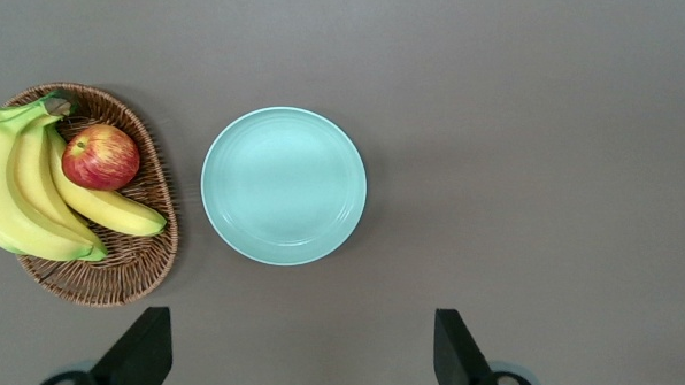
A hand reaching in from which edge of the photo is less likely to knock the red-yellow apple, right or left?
right

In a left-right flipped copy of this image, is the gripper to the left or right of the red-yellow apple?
left

